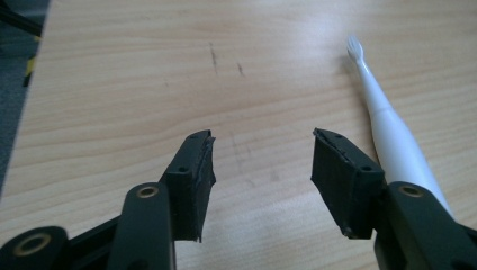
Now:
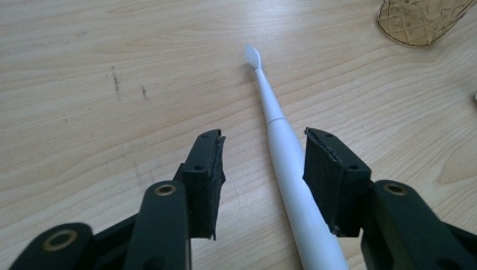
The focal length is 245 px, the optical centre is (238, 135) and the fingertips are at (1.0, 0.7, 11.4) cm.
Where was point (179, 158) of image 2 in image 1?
[275, 135]
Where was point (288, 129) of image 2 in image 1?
[399, 121]
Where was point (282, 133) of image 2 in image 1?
[392, 124]
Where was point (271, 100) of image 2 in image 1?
[377, 91]
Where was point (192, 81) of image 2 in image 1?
[288, 65]
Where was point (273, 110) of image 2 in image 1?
[380, 101]
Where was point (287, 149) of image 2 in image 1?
[399, 141]
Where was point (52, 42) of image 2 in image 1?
[157, 16]
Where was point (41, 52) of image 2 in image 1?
[147, 23]
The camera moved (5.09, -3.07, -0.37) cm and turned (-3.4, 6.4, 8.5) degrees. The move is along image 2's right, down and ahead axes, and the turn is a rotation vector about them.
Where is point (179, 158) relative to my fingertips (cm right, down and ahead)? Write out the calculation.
Match in image 1: (275, 135)
Lens distortion: small
Corrected for the turn = (275, 135) rotated by (3.4, -6.4, -8.5) degrees = (246, 117)
Disparity in x = 246 − 179 = 67 px
Pixels from centre = 246 − 238 = 8 px
Depth = (focal length × move right − pixels from centre × move ahead) ÷ disparity = (245 × 5.09 − 8 × (-0.37)) ÷ 67 = (1247.05 − (-2.96)) ÷ 67 = 1250.01 ÷ 67 = 18.7 cm
Right of the camera = (x − centre x) × depth ÷ focal length = (179 − 238) × 18.7 ÷ 245 = -4.5 cm
Down from the camera = (y − centre y) × depth ÷ focal length = (158 − 135) × 18.7 ÷ 245 = 1.8 cm
From the fingertips = (right, down, depth) − fingertips = (-4.5, 1.8, 18.7) − (1.0, 0.7, 11.4) = (-5.5, 1.1, 7.3) cm
Between the fingers? no
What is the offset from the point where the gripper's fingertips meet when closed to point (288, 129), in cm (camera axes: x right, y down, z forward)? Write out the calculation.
Match in image 1: (399, 121)
Lens distortion: small
Corrected for the turn = (399, 121) rotated by (3.4, -6.4, -8.5) degrees = (359, 87)
Disparity in x = 359 − 288 = 71 px
Pixels from centre = 359 − 238 = 121 px
Depth = (focal length × move right − pixels from centre × move ahead) ÷ disparity = (245 × 5.09 − 121 × (-0.37)) ÷ 71 = (1247.05 − (-44.77)) ÷ 71 = 1291.82 ÷ 71 = 18.2 cm
Right of the camera = (x − centre x) × depth ÷ focal length = (288 − 238) × 18.2 ÷ 245 = 3.7 cm
Down from the camera = (y − centre y) × depth ÷ focal length = (129 − 135) × 18.2 ÷ 245 = -0.4 cm
From the fingertips = (right, down, depth) − fingertips = (3.7, -0.4, 18.2) − (1.0, 0.7, 11.4) = (2.7, -1.1, 6.8) cm
Between the fingers? no
